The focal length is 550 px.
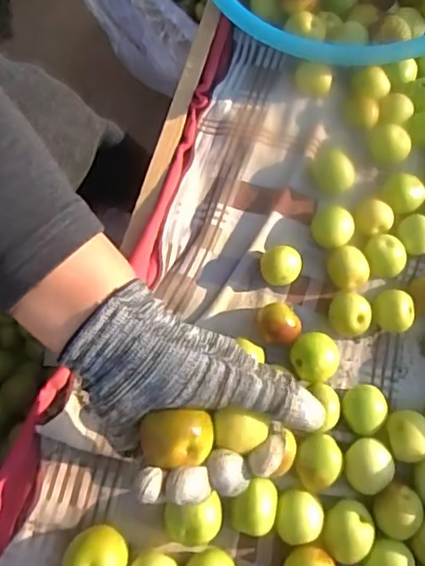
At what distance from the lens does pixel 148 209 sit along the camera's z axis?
1.405 ft

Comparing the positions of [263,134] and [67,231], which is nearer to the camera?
[67,231]

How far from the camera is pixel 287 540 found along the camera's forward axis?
0.399 m

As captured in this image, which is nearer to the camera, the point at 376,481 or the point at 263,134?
the point at 376,481

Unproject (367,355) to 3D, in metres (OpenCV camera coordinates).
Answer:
(0.120, 0.052, 0.433)

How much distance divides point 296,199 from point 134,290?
0.625 ft

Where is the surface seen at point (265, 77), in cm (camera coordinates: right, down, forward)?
(4.8, -18.7, 47.5)

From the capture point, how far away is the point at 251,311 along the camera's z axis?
0.434m

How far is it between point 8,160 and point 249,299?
8.26 inches

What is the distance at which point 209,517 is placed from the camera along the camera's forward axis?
15.42 inches

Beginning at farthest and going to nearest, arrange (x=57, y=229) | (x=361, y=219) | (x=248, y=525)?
(x=361, y=219), (x=248, y=525), (x=57, y=229)

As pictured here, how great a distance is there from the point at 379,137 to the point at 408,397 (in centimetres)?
20.9

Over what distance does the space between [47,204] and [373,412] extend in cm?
26.2

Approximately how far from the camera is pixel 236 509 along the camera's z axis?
397 mm

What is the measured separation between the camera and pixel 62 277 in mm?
309

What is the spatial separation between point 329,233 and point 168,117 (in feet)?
0.536

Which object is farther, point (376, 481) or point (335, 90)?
point (335, 90)

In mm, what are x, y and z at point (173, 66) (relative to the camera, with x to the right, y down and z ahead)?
(-50, -270, 658)

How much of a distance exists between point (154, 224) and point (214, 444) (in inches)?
6.82

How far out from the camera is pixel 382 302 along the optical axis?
1.398ft

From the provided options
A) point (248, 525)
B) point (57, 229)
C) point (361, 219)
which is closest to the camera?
point (57, 229)

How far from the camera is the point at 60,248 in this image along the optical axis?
0.999 ft

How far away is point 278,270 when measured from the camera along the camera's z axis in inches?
16.63
